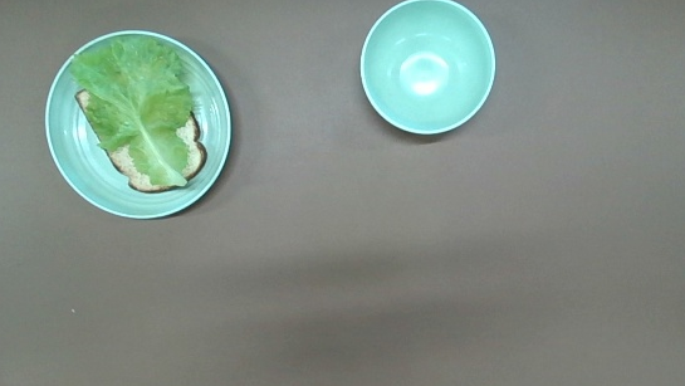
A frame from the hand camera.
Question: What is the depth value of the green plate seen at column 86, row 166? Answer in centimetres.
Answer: It's 53.5 cm away.

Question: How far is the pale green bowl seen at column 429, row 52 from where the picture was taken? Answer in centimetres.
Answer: Approximately 52.5 cm.

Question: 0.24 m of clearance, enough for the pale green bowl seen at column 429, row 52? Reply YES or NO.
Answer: YES

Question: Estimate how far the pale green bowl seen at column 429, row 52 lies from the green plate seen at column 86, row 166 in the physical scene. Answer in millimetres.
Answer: Around 397 mm.

